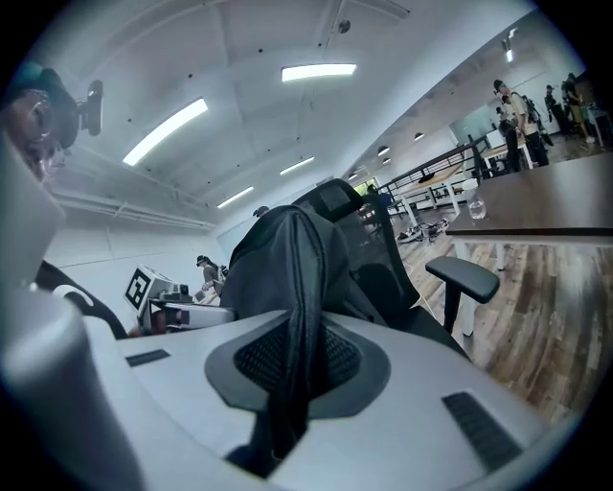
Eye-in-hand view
Prompt: Depth-wise, point (244, 161) or point (395, 121): which comes first?
Response: Point (395, 121) is closer.

Prompt: I need to know: is point (411, 237) nearer the camera than point (206, 277) is? Return a boolean.
Response: True

Prompt: How much further from the lens than point (439, 210) is point (228, 254)? Roughly is fine.
Response: Around 253 cm, I think.

Prompt: Tell me the distance from the viewpoint to point (201, 298). Roughly is fine.
Response: Estimated at 265 cm.

